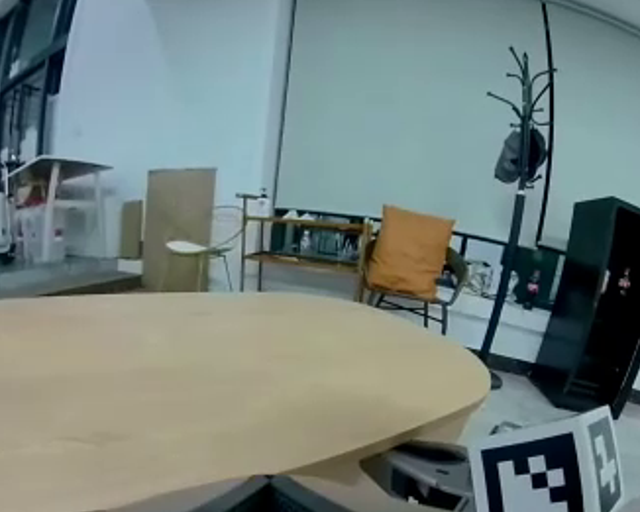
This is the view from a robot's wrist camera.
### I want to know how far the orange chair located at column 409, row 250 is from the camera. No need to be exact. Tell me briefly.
Roughly 1.6 m.

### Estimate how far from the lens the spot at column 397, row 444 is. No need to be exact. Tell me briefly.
Around 0.2 m.

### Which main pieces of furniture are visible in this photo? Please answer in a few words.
Tables, chairs, a shelf, a coat rack and a dark cabinet.

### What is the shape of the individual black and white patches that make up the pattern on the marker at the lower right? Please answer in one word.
Square

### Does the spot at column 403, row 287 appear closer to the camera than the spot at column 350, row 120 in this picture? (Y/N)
Y

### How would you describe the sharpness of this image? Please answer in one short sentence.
The image is somewhat soft, with little fine detail in the background.

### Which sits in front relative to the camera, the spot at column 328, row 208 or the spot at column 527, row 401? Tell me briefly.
The spot at column 527, row 401, I think.

